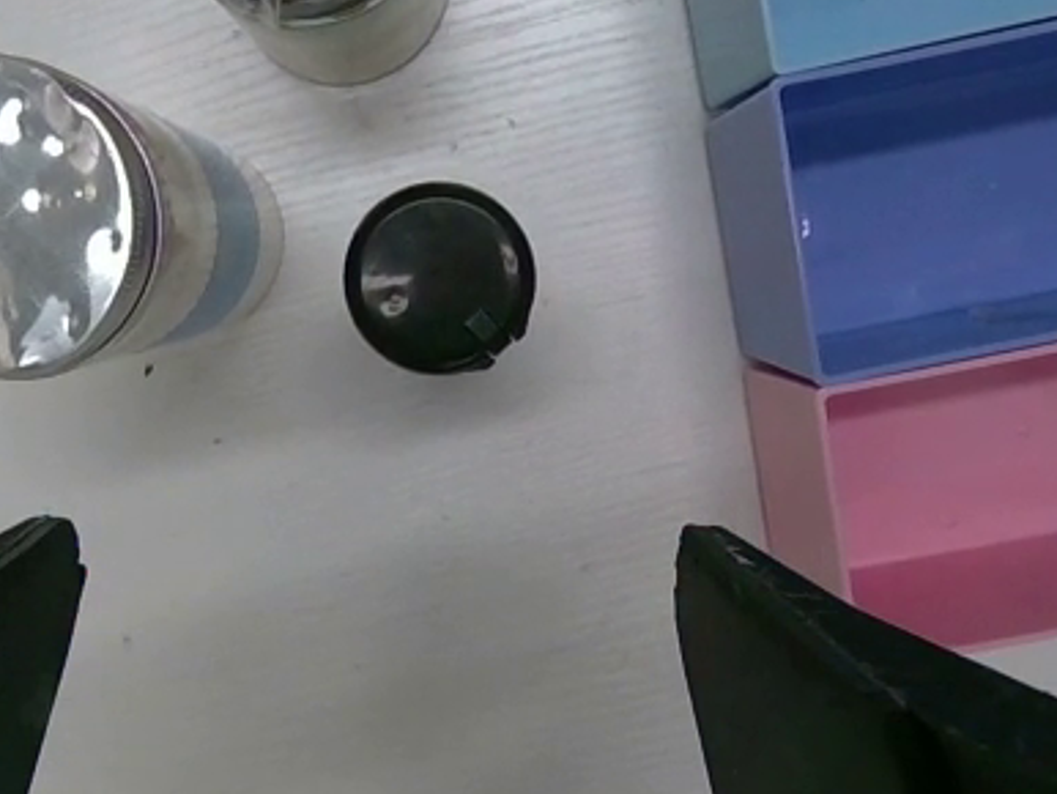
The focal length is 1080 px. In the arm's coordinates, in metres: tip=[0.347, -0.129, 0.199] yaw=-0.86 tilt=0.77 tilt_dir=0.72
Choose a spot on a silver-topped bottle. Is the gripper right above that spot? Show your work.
Silver-topped bottle: pixel (26, 225)
Where the gripper would land: (405, 408)
Gap right in the image: about -0.062 m
Gap up in the image: about 0.047 m
Image right, in the arm's axes = (cos(yaw), sin(yaw)) = (cos(-0.86), sin(-0.86)) = (0.652, -0.758)
Image up, in the arm's axes = (-sin(yaw), cos(yaw)) = (0.758, 0.652)
Move = gap right * image right + gap up * image up = -0.062 * (0.652, -0.758) + 0.047 * (0.758, 0.652) = (-0.005, 0.078) m
Target = tip + move = (0.347, -0.129) + (-0.005, 0.078) = (0.342, -0.051) m
Distance to move = sqrt((-0.005)^2 + 0.078^2) = 0.078 m
Lined up (within 0.02 m)? 0.078 >= 0.02, so no
